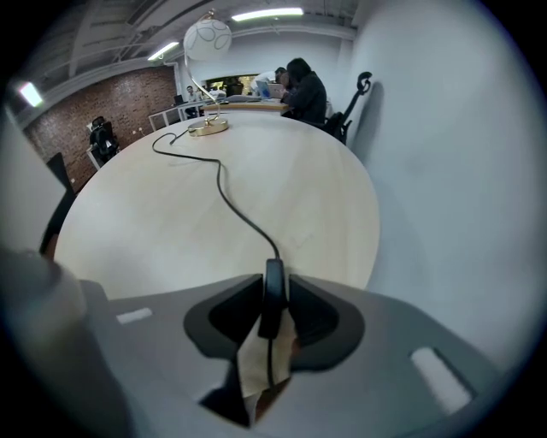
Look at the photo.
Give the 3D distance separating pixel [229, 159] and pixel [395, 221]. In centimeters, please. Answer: Around 67.1 centimeters.
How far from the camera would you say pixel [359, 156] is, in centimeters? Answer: Around 98.2 centimeters.
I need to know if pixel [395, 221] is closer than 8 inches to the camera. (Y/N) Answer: N.
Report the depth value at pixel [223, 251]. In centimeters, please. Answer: Around 12.9 centimeters.
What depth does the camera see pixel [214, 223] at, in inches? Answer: Around 5.9 inches.
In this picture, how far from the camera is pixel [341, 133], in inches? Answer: Around 40.1 inches.
